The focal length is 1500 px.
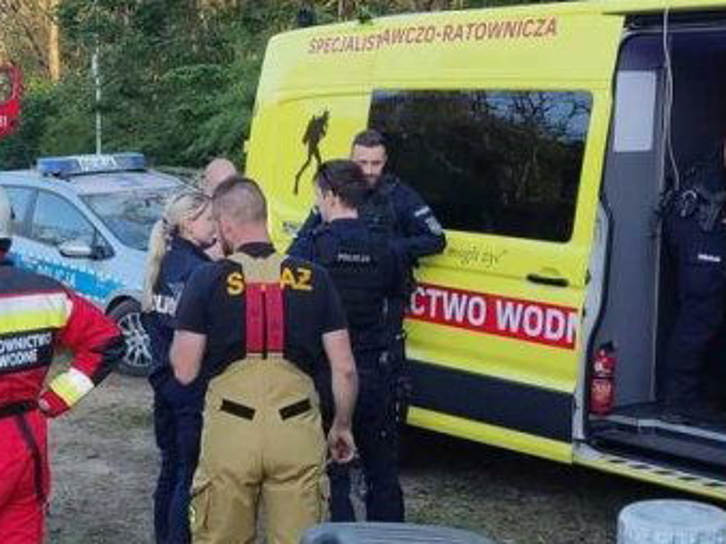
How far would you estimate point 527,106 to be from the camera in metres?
7.05

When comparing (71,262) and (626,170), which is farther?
(71,262)

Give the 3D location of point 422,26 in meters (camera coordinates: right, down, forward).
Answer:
(0.29, -1.22, 7.70)

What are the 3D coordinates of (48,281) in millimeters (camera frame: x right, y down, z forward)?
(-966, 27, 4531)

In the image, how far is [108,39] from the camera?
2059 cm

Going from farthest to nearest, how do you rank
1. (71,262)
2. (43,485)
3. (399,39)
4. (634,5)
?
(71,262) > (399,39) > (634,5) > (43,485)

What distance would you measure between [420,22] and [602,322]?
1.91 meters

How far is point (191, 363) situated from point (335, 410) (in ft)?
2.09

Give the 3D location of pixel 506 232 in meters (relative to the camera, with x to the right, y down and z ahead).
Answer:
(0.65, -0.18, 7.08)

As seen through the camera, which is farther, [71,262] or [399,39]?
[71,262]

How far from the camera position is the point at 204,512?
4.73m

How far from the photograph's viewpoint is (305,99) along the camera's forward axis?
27.9ft

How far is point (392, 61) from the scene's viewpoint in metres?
7.84

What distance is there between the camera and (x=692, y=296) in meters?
7.04

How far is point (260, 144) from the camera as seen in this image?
872 centimetres

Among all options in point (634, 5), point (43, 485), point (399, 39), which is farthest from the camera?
point (399, 39)

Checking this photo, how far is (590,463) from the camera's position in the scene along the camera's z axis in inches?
262

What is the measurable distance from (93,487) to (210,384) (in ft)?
10.9

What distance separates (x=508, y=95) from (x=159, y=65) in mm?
13926

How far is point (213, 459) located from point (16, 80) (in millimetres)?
21859

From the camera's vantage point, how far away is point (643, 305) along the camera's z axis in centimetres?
728

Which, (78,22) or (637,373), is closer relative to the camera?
(637,373)

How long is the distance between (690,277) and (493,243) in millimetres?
897
